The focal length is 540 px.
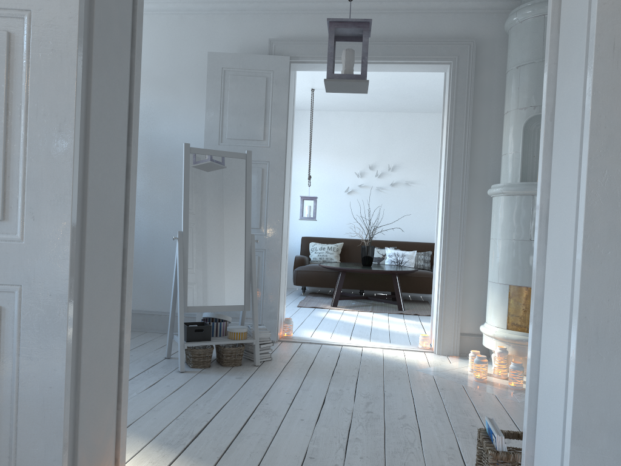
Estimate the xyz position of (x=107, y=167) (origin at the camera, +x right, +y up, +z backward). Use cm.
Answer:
(-60, 22, -159)

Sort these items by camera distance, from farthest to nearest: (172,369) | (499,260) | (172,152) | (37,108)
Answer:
(172,152) → (499,260) → (172,369) → (37,108)

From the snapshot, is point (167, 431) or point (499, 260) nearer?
point (167, 431)

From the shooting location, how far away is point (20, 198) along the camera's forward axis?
1.41m

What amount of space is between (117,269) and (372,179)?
6.91m

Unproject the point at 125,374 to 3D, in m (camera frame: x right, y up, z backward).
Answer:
(-0.61, -0.43, -1.78)

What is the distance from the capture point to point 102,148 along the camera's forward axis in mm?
1558

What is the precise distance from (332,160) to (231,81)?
4164mm

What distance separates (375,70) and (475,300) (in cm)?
208

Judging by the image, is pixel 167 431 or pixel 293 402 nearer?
pixel 167 431

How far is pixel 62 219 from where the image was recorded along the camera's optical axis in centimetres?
142

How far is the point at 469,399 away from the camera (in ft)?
10.3

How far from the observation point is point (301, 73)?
6.46 meters

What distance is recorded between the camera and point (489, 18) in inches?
167

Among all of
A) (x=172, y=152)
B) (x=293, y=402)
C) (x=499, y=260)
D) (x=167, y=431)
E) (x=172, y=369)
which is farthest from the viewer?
(x=172, y=152)

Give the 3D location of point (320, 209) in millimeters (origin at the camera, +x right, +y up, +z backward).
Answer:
(157, 522, -8451)

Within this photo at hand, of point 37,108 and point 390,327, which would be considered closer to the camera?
point 37,108

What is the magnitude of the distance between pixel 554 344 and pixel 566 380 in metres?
0.12

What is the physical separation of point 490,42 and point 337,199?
14.4 ft

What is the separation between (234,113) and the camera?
437 cm

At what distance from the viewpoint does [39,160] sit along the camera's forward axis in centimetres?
141

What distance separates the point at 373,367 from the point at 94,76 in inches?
113

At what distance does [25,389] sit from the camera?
1.42m
